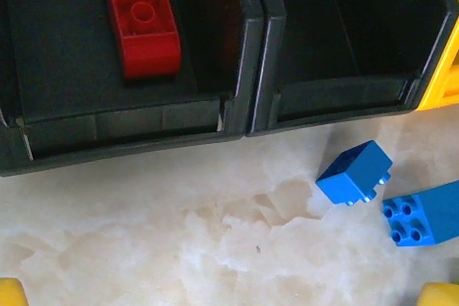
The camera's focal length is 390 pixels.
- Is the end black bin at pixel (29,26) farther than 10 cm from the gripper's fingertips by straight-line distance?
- yes
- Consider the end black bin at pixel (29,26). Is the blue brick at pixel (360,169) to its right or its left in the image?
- right
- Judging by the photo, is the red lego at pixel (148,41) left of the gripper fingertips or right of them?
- left
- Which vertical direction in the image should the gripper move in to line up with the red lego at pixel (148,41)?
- up
